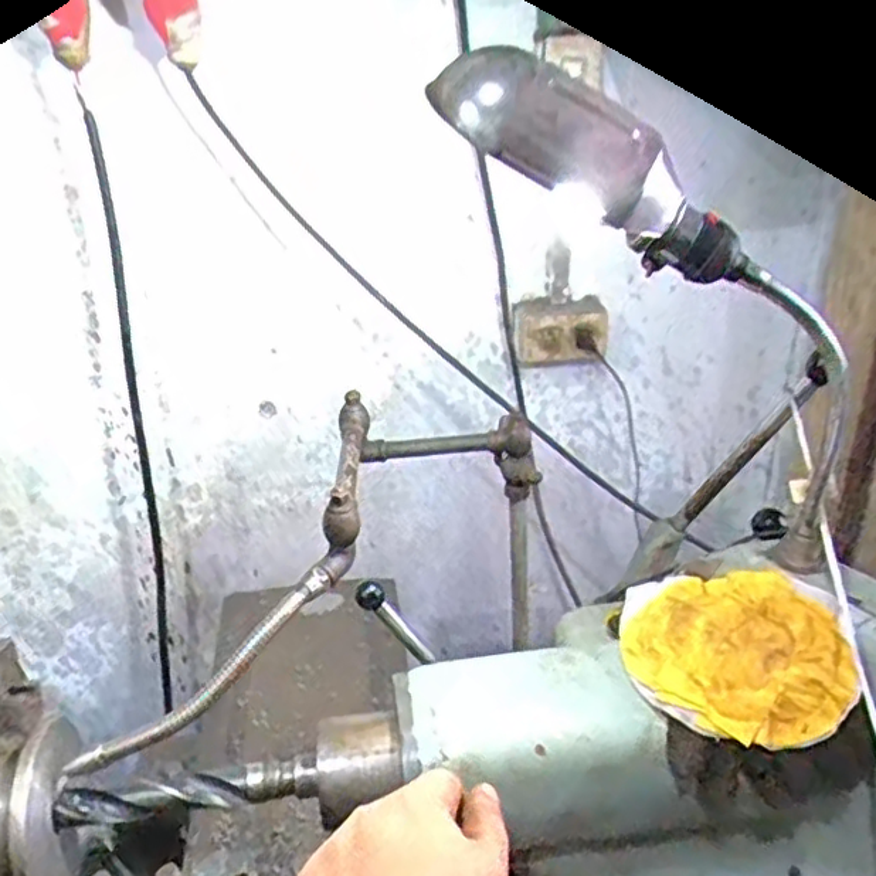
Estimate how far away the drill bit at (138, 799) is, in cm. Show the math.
Edges: (53, 809), (240, 787)
True span ≈ 13.9 cm
Span in pixels = sqrt((240 - 53)^2 + (809 - 787)^2) = 188 px
Focal length ≈ 810 px
Distance from the camera = focal length * true span / span in pixels = 810 * 13.9 / 188 = 59.9 cm
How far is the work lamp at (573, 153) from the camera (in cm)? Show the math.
Edges: (447, 65), (745, 275)
True span ≈ 20.6 cm
Span in pixels = sqrt((745 - 447)^2 + (275 - 65)^2) = 365 px
Distance from the camera = focal length * true span / span in pixels = 810 * 20.6 / 365 = 45.7 cm
